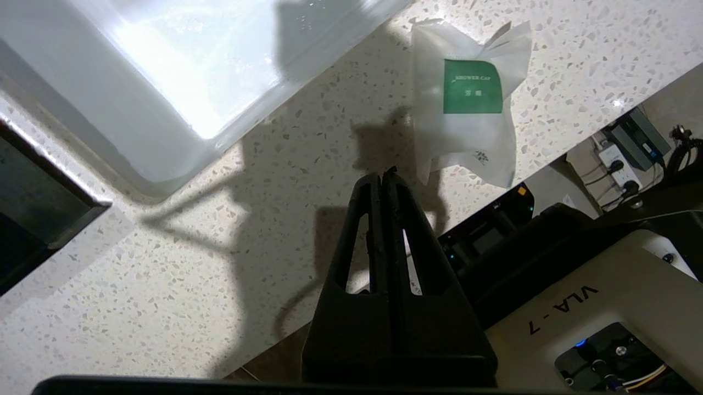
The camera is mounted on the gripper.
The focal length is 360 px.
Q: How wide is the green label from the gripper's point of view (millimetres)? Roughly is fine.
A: 28
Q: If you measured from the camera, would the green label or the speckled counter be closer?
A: green label
